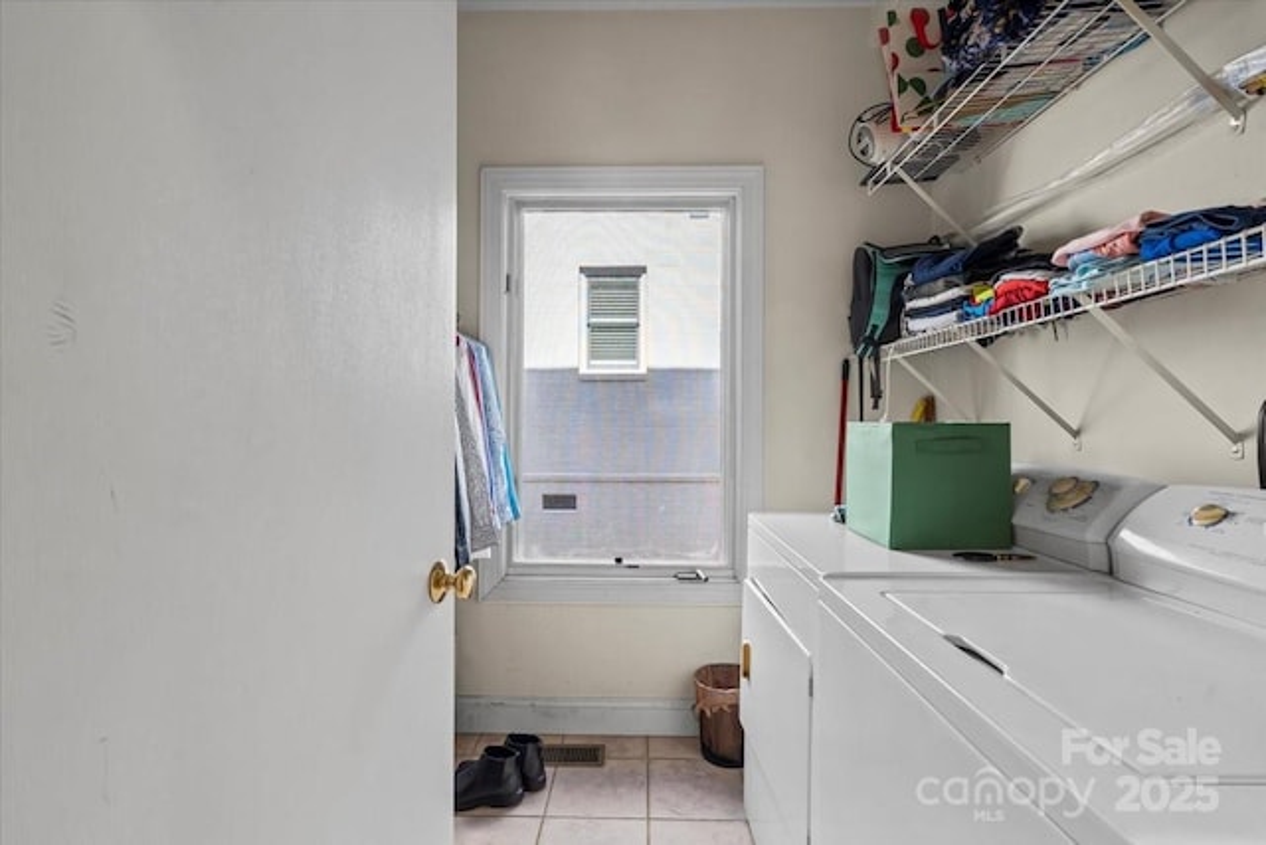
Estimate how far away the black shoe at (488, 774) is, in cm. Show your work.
Edge pixels: (454, 779), (522, 779)
Real size across the line of sight ~ 21.9 cm
Size in the image = 522 - 454 = 68 px
Focal length ~ 620 px
Depth = focal length * real size / size in the image = 620 * 21.9 / 68 = 199.7 cm
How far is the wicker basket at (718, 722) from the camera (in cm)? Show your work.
Edge pixels: (715, 662), (721, 767)
Real size across the line of sight ~ 37.5 cm
Size in the image = sqrt((721 - 715)**2 + (767 - 662)**2) = 105 px
Depth = focal length * real size / size in the image = 620 * 37.5 / 105 = 221.4 cm
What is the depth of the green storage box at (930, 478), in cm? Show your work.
Edge pixels: (844, 486), (1013, 486)
Real size across the line of sight ~ 38.2 cm
Size in the image = 1013 - 844 = 169 px
Depth = focal length * real size / size in the image = 620 * 38.2 / 169 = 140.1 cm
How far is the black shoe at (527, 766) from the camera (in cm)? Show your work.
Edge pixels: (516, 732), (540, 791)
Real size across the line of sight ~ 21.4 cm
Size in the image = sqrt((540 - 516)**2 + (791 - 732)**2) = 64 px
Depth = focal length * real size / size in the image = 620 * 21.4 / 64 = 207.3 cm
